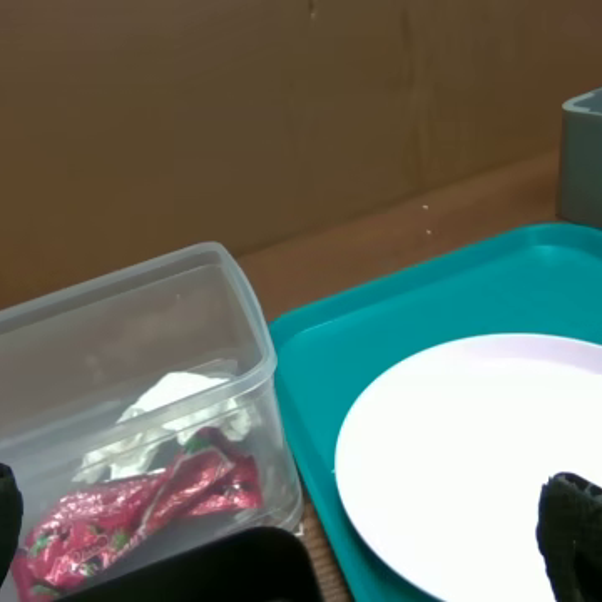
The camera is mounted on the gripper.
Measured left/right from the fingertips, the red foil wrapper near (101, 520) sits 3.8 inches left.
Ignoring sideways offset, the red foil wrapper near (101, 520) is ahead of the fingertips along the approach axis by 5.5 inches.
The gripper's vertical error to the red foil wrapper near (101, 520), expressed in its own frame, is 6.4 inches down.
